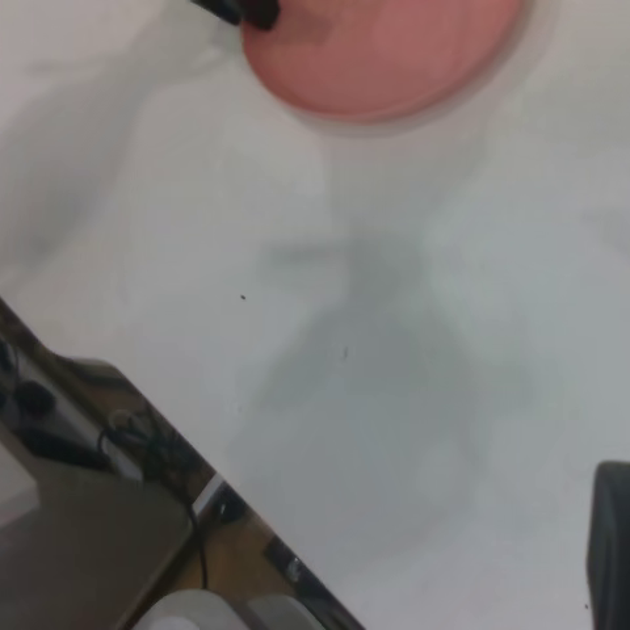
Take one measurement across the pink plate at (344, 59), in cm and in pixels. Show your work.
Actual span ≈ 17.4 cm
Opposite edges: (248, 61), (488, 61)
Apparent span = 488 − 248 = 240 px
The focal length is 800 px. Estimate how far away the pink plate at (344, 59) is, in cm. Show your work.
Depth = focal length × actual span ÷ apparent span = 800 × 17.4 ÷ 240 = 58.0 cm
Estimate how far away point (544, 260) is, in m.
0.463
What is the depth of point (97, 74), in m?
0.639
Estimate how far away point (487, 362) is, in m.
0.452
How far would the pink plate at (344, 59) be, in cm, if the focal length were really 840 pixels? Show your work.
Depth = focal length × actual span ÷ apparent span = 840 × 17.4 ÷ 240 = 60.9 cm
